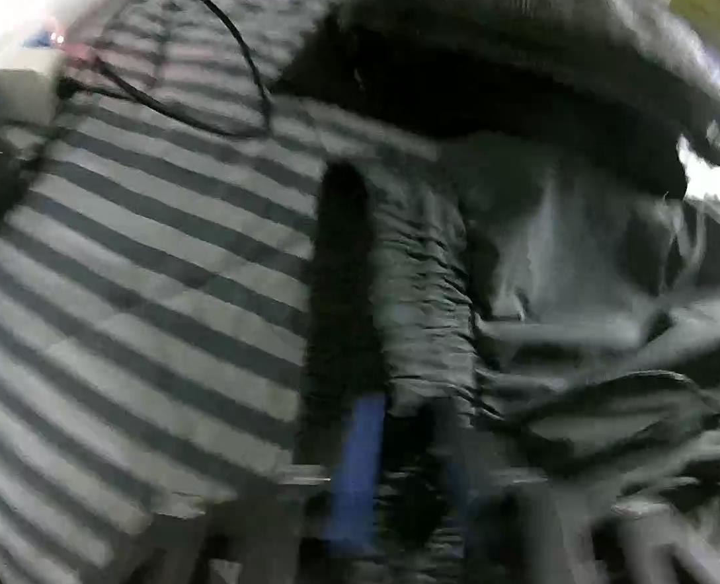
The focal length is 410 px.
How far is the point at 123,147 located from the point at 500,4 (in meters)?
0.220

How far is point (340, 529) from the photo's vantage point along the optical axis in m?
0.069

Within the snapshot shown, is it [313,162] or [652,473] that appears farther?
[313,162]

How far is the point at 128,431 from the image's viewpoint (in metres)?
0.130

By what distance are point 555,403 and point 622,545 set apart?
0.321 feet

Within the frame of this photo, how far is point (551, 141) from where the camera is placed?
201 millimetres

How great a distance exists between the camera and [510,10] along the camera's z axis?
0.174 m

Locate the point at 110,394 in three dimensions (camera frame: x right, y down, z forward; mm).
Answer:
(-99, 40, 134)

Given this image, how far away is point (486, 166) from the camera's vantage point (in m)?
0.191

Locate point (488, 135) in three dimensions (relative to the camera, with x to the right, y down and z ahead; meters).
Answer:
(0.068, -0.085, 0.201)

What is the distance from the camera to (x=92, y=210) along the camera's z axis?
0.165 m

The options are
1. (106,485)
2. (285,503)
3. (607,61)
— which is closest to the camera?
(285,503)

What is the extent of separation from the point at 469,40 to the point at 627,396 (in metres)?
0.198

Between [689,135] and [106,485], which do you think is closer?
[106,485]

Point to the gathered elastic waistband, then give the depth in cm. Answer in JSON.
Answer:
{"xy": [424, 302], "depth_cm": 15.1}

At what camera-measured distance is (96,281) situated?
15.1 centimetres

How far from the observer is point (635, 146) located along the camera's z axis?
0.640 ft

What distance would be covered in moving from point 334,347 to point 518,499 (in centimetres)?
9.6
